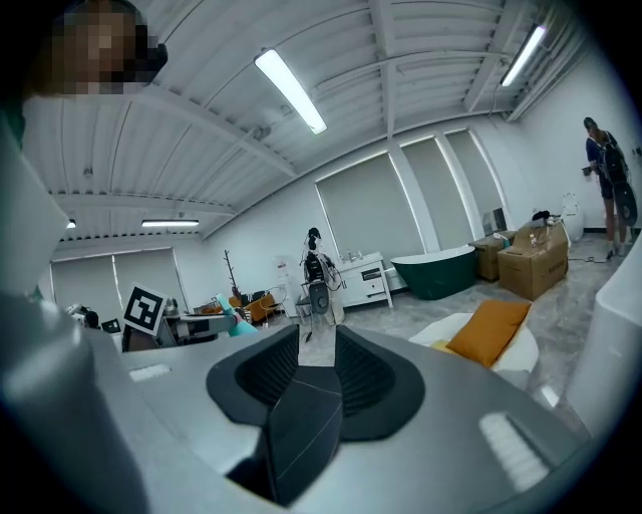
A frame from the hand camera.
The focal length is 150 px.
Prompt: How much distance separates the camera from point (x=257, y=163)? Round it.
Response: 87 in, roughly.

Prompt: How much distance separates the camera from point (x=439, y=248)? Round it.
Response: 82 in, roughly.

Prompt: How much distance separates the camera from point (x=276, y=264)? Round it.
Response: 116 in, roughly.

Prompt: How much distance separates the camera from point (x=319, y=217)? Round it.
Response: 112 in, roughly.

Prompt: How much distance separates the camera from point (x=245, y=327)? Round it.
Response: 10 in, roughly.

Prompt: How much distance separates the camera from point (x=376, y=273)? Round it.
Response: 82 in, roughly.

